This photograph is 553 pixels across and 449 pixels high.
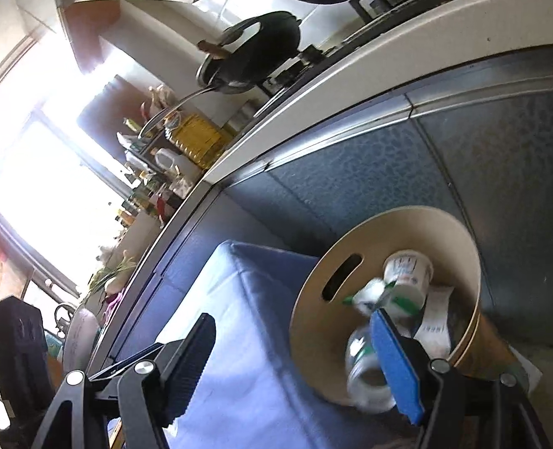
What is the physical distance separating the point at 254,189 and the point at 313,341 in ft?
1.659

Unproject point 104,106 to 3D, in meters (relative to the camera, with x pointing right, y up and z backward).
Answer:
(-1.021, 0.722, -1.162)

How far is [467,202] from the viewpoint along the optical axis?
26.0 cm

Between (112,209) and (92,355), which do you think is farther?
(112,209)

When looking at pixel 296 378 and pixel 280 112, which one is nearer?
pixel 296 378

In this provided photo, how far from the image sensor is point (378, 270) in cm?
32.3

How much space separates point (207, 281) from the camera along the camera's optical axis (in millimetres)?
449

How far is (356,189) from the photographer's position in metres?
0.412

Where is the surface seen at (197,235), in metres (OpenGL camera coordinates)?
(-0.275, -0.035, -0.867)

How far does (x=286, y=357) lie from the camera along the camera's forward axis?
0.693 ft

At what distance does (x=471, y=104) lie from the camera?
0.165 metres

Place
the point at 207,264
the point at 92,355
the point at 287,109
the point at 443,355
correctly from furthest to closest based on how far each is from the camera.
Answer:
the point at 92,355
the point at 207,264
the point at 287,109
the point at 443,355

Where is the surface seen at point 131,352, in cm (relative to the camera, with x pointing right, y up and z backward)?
(-53.4, -44.3, -74.5)

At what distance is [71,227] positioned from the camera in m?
1.157

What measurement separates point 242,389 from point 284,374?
0.054 m

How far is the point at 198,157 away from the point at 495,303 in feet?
3.705

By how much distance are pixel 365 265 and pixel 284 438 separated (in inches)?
9.40

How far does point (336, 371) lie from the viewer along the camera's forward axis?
0.224m

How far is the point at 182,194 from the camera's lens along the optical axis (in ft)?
3.468

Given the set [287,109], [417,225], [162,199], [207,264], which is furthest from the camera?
[162,199]

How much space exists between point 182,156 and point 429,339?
1.144 metres

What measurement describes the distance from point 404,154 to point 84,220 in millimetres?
1552

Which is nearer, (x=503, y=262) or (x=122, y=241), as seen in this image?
(x=503, y=262)
